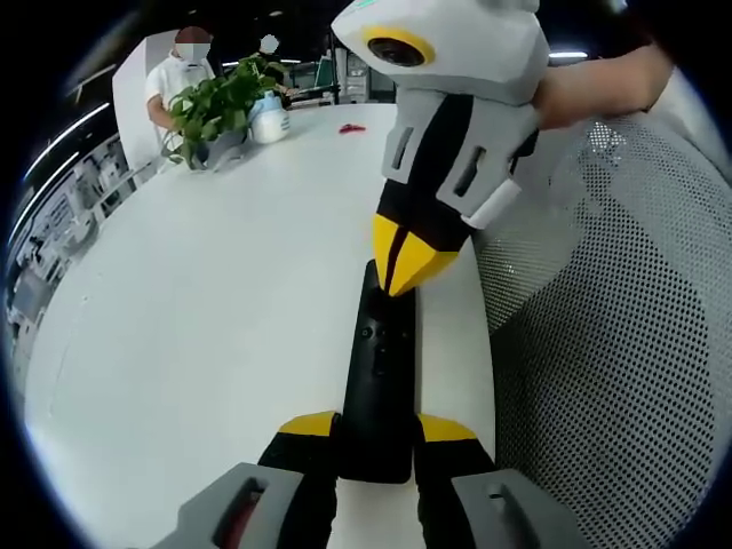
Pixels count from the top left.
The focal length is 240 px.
Operator: Looking at this photo, would you say the spot at <434, 240> is nearer to the camera than the spot at <217, 328>? Yes or no?
Robot: yes
Operator: Who's closer to the camera, the spot at <430, 309> or the spot at <483, 174>? Use a full sentence.
Robot: Checking the spot at <430, 309> against the spot at <483, 174>, the one with less depth is the spot at <483, 174>.
Operator: For this image, determine the depth of the spot at <331, 347>. Use a full sentence.
Robot: The distance from the camera to the spot at <331, 347> comes out to 158 mm.
Operator: Tell me the distance between the camera and the spot at <244, 422>. Use a full sentence.
Robot: The spot at <244, 422> lies at roughly 121 mm from the camera.
Operator: In this picture, how far from the camera is the spot at <204, 135>? Use a full sentence.
Robot: The camera is separated from the spot at <204, 135> by 381 mm.
Operator: Distance, the spot at <430, 309> to the spot at <331, 347>? Use a full sentence.
Robot: The vector from the spot at <430, 309> to the spot at <331, 347> has a length of 77 mm.
Operator: Say how far the spot at <244, 422> is from the spot at <483, 174>. Use a full sentence.
Robot: The spot at <244, 422> and the spot at <483, 174> sit about 195 mm from each other.
